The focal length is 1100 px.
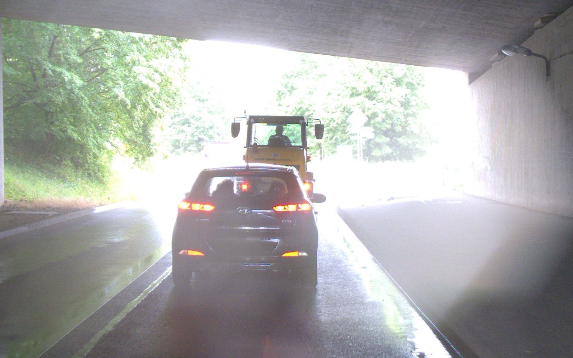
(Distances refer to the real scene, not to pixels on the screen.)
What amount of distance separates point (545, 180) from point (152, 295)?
1769 centimetres

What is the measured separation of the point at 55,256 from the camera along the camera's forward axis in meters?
17.0

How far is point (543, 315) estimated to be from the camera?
9.93 m

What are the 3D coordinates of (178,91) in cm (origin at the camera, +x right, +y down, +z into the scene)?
(-405, -327, 4127)

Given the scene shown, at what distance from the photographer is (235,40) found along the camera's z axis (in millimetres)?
31936

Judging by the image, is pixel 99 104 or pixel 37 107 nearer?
pixel 99 104

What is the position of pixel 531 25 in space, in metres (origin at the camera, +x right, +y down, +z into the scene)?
(6.37, -3.97, 28.65)

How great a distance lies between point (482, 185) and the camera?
3744 cm

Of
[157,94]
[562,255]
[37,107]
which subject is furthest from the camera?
[37,107]

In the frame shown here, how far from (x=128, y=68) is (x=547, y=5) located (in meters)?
15.7

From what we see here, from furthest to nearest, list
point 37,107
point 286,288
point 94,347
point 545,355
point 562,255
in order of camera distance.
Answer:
point 37,107
point 562,255
point 286,288
point 94,347
point 545,355

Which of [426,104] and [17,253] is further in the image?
[426,104]

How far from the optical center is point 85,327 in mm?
9937

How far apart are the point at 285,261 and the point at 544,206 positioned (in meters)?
17.3

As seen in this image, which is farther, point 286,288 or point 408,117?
point 408,117

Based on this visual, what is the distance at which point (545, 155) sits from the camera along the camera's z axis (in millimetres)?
27840

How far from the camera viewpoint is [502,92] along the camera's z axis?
33.5 meters

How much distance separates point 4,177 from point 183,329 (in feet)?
66.0

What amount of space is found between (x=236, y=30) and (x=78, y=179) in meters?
11.2

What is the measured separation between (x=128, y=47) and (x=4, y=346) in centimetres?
2855

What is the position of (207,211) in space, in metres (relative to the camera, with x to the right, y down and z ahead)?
(-0.88, 0.36, 12.30)

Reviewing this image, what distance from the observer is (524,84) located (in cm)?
3040

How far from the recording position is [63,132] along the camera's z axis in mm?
38489
